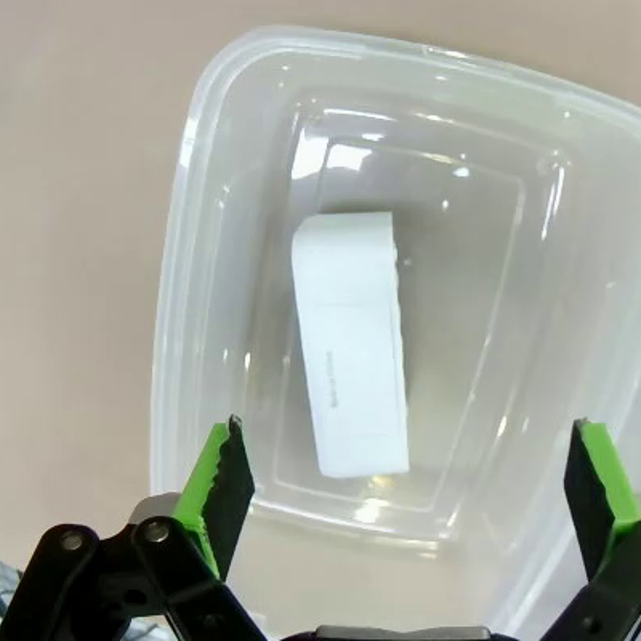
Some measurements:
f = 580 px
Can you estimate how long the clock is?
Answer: 0.139 meters.
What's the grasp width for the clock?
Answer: 0.047 meters.
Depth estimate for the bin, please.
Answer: 0.205 meters.
